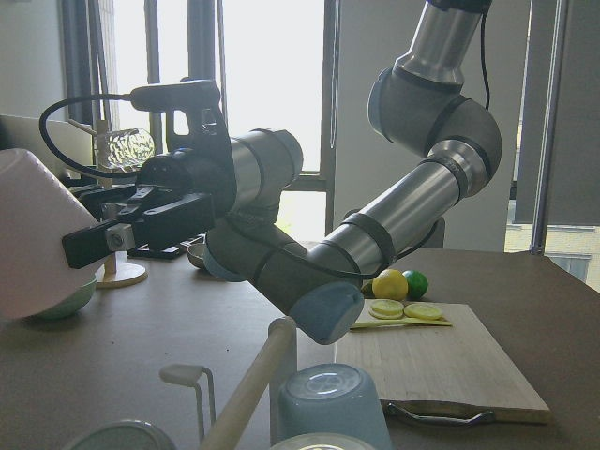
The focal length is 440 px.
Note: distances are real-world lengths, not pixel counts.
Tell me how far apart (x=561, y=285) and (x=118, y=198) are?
98.5 cm

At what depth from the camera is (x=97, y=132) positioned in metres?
0.89

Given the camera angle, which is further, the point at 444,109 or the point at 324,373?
the point at 444,109

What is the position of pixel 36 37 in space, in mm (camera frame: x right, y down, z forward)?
(-1528, -1103, 2506)

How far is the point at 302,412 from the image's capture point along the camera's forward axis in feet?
0.78

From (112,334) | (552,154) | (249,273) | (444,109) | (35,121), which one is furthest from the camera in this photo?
(552,154)

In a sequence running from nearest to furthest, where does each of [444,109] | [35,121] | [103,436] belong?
1. [103,436]
2. [444,109]
3. [35,121]

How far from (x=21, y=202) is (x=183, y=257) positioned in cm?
95.0

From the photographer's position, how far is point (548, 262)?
1175 mm

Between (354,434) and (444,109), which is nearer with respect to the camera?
(354,434)

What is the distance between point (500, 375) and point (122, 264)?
83.1 cm

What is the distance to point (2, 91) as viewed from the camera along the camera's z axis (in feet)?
7.55

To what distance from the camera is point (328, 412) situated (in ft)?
0.77

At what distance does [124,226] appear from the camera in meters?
0.27

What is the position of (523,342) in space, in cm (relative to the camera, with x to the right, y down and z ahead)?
(34.8, 17.9, 67.9)

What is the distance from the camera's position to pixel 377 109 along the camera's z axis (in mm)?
677

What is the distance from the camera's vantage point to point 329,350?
643 millimetres

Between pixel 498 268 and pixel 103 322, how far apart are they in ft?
2.99

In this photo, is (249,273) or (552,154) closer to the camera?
(249,273)

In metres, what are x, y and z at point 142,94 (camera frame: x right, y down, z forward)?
(-0.131, -0.110, 0.360)

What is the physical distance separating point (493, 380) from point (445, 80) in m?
0.40

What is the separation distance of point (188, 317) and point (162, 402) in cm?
25.6

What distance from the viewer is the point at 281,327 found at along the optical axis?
0.29m
